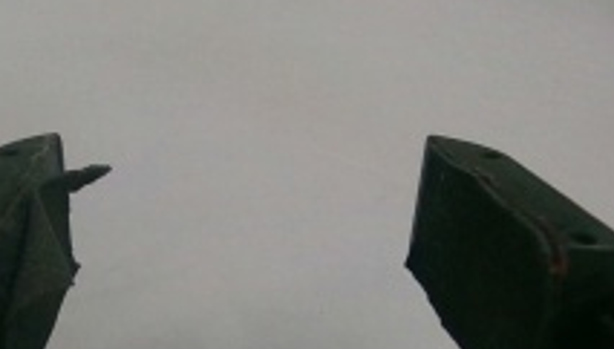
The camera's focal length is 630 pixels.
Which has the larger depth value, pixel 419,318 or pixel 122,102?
pixel 122,102

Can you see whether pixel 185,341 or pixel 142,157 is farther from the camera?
pixel 142,157

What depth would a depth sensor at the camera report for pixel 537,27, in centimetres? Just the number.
31.3

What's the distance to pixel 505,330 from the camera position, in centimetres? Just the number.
9.0

